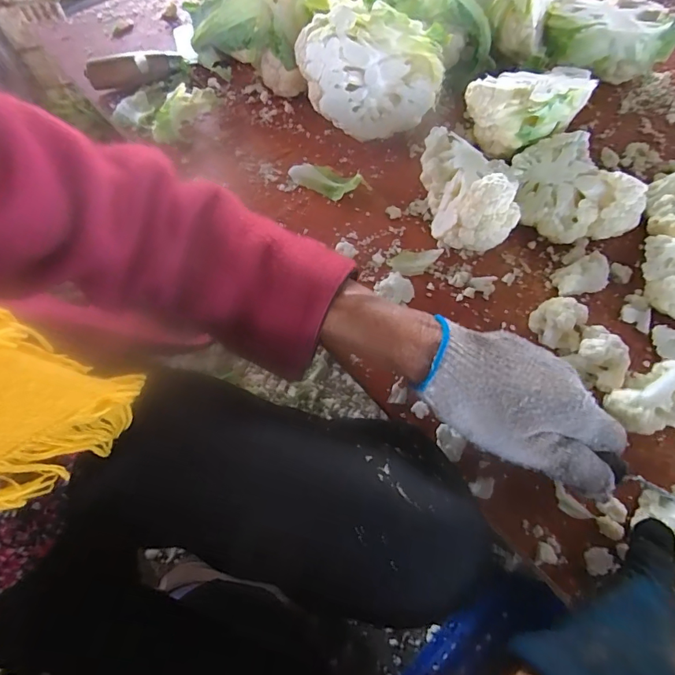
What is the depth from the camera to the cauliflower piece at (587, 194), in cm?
39.1
